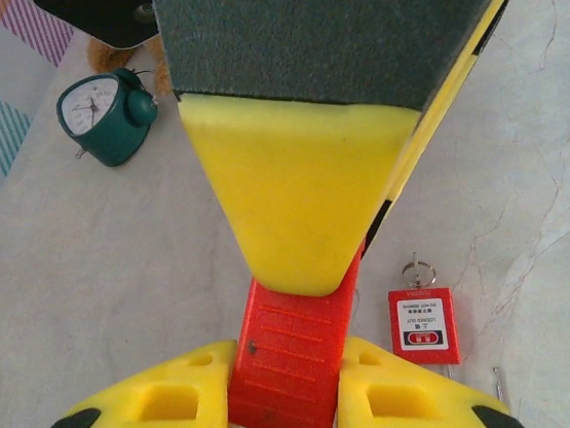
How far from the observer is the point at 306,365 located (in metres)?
0.074

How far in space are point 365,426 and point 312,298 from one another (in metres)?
0.023

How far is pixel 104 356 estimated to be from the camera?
0.349 m

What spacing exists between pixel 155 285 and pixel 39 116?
0.333 metres

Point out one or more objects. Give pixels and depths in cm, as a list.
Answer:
- red plastic padlock (287, 371): 7.2 cm

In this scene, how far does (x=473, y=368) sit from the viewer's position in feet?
0.812

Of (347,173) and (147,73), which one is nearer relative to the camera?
(347,173)

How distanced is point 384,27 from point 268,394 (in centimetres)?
6.1

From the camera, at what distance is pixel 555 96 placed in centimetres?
29.2

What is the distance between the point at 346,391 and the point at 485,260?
23.4 centimetres

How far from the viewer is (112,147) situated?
1.344 feet

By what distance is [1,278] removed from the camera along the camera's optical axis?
437 millimetres

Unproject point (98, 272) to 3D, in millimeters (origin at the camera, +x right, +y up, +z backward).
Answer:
(-182, -57, -389)

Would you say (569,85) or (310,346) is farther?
(569,85)

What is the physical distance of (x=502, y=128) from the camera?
0.298 m

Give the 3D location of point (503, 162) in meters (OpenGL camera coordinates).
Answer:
(0.156, 0.037, -0.288)

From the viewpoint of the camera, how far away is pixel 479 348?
0.823 ft

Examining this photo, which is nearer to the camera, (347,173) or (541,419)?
(347,173)
